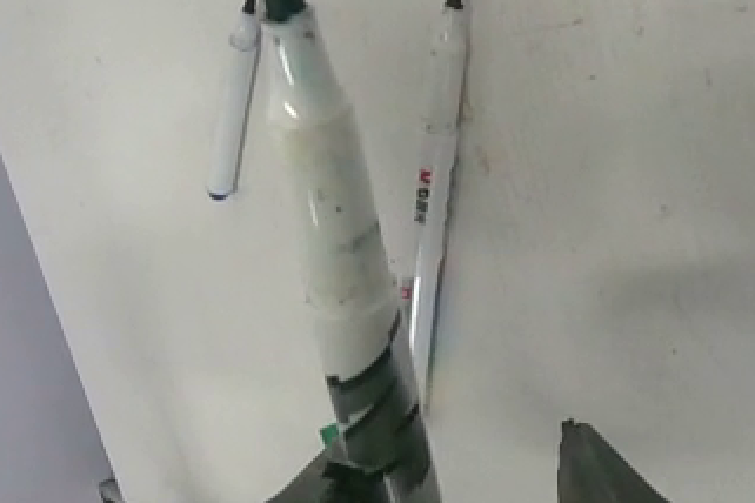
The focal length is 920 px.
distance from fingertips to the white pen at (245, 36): 182 millimeters
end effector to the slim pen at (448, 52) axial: 96 millimeters
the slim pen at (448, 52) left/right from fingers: Left 6 millimeters
